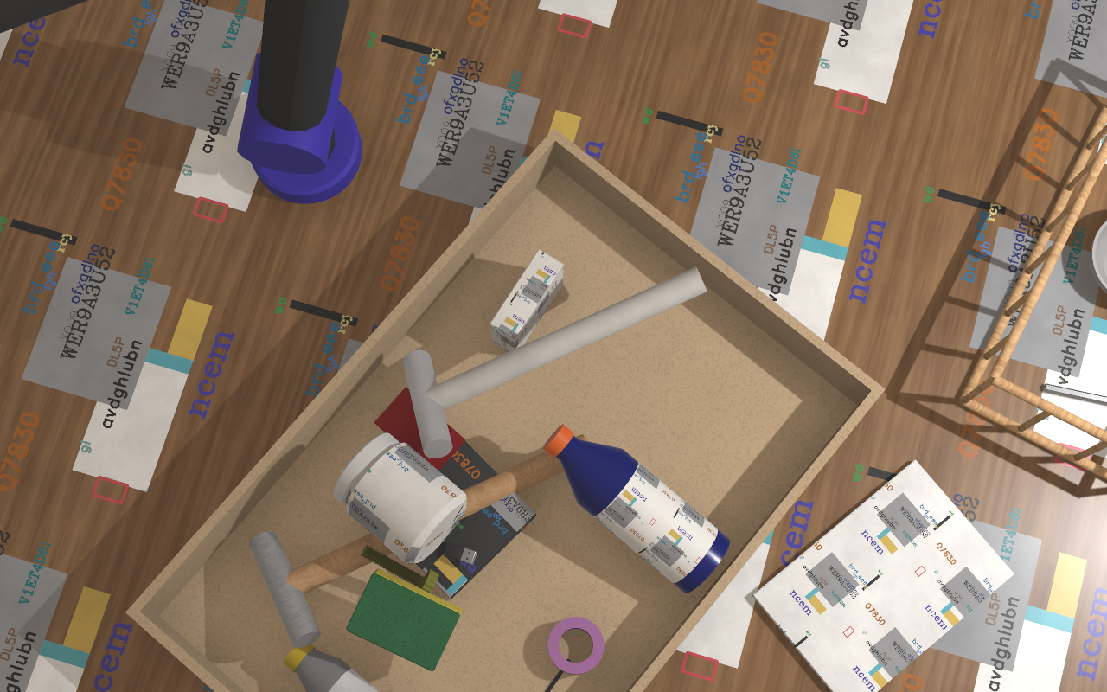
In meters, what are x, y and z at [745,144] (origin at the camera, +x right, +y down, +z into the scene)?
(0.194, -0.203, 1.605)

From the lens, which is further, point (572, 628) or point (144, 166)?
point (144, 166)

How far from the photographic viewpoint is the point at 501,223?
1.572 meters

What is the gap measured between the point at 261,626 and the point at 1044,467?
763 mm

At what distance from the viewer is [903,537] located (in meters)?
1.506

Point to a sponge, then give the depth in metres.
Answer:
(404,619), 1.411 metres

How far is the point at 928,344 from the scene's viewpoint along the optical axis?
1.559 m

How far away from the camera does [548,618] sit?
1.495m

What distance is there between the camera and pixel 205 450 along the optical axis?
5.030ft

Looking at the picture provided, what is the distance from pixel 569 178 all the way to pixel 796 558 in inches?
17.14

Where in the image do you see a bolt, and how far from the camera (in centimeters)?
(401, 570), 145.6 centimeters

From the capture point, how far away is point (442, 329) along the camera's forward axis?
1.558 meters

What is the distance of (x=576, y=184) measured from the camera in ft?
5.221

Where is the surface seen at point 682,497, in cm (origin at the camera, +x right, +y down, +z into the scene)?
(12.4, 14.5, 152.1)

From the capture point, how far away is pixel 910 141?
5.268 feet

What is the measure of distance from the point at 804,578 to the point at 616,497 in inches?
8.18

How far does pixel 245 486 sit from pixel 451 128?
0.422 m

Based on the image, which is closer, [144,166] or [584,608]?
[584,608]

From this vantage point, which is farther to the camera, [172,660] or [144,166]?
[144,166]
